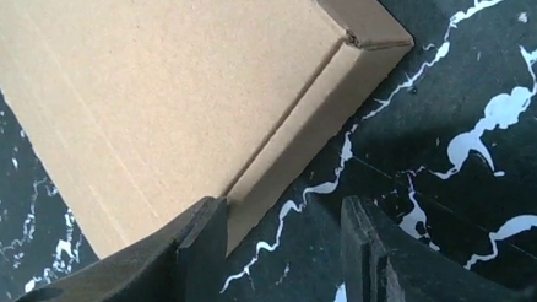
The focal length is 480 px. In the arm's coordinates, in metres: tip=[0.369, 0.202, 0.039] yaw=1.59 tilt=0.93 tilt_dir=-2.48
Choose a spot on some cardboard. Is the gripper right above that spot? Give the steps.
Cardboard: pixel (178, 42)
Where the gripper would land: (324, 190)
Gap right in the image ≈ -0.031 m
Gap up in the image ≈ 0.050 m
Image right, in the arm's axes = (cos(yaw), sin(yaw)) = (cos(1.59), sin(1.59)) = (-0.019, 1.000)
Image up, in the arm's axes = (-sin(yaw), cos(yaw)) = (-1.000, -0.019)
Move = gap right · image right + gap up · image up = -0.031 · (-0.019, 1.000) + 0.050 · (-1.000, -0.019) = (-0.049, -0.032) m
Goal = tip + move = (0.369, 0.202) + (-0.049, -0.032) = (0.320, 0.170) m
Distance to move = √((-0.049)² + (-0.032)²) = 0.059 m
Lined up (within 0.02 m)? 0.059 ≥ 0.02, so no
